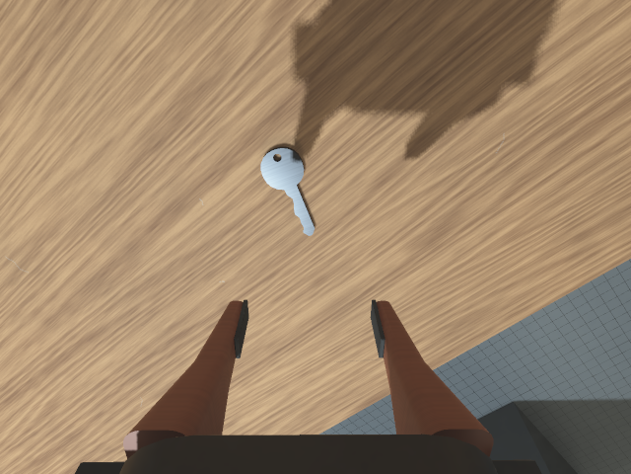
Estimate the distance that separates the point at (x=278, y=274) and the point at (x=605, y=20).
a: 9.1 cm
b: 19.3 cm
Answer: b
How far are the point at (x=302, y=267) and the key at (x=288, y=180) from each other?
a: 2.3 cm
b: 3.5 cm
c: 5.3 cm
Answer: c
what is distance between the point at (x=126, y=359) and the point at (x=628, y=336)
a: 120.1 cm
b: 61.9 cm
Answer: a
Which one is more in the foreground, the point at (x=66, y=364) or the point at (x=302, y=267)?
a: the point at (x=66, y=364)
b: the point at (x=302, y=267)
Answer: b
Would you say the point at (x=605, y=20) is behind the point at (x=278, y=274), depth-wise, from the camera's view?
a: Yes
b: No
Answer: b
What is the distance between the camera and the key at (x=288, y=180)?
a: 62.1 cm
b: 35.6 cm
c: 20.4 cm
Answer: c
